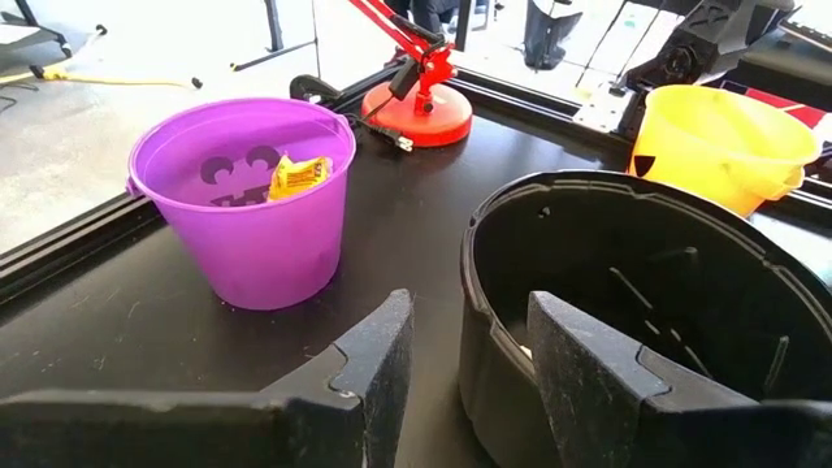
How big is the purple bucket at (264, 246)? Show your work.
Real size ≈ 15.9 cm
Edges: (221, 298), (250, 99)
Apparent size = √((250 − 221)² + (298 − 99)²) = 201 px
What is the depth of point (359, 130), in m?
0.54
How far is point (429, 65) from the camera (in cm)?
49.2
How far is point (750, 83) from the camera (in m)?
0.74
